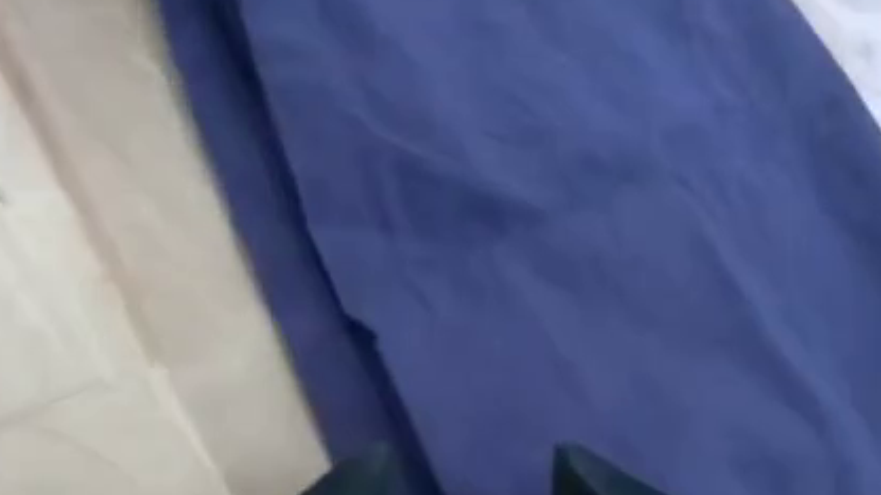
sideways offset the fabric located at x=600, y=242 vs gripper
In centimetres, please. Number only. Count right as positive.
+4
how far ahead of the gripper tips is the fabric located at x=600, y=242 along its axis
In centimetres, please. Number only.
8
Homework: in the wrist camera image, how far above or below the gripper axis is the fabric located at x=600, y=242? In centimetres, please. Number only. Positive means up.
+2
